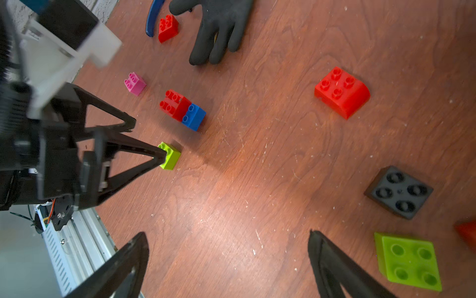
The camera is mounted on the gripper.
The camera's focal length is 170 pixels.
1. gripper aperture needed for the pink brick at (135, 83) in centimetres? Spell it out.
four centimetres
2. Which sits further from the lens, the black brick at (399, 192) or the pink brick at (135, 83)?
the pink brick
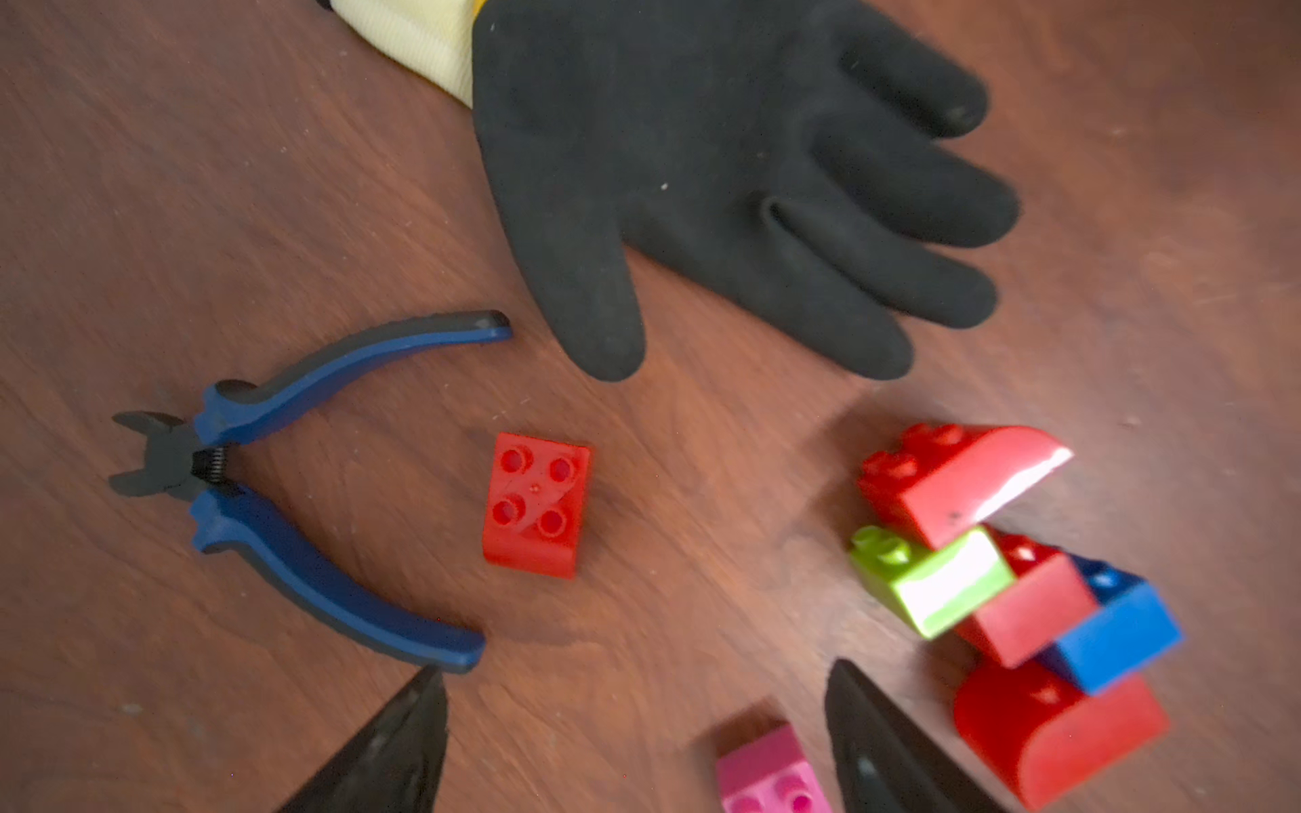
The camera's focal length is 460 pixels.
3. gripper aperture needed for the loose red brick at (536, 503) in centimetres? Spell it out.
three centimetres
